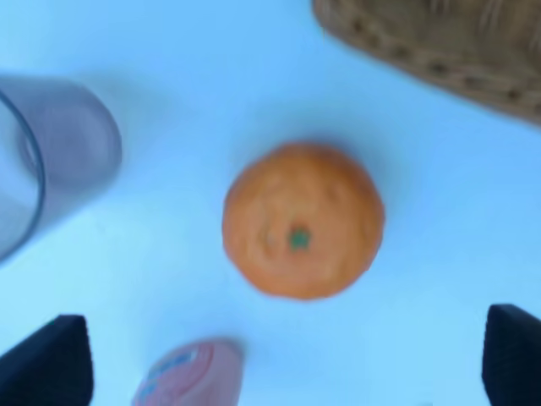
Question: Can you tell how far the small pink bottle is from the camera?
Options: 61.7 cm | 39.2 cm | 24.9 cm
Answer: 24.9 cm

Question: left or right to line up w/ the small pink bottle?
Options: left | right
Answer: left

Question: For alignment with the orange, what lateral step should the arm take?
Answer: right 1.0 cm

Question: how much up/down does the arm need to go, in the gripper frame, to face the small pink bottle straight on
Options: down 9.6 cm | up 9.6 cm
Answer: down 9.6 cm

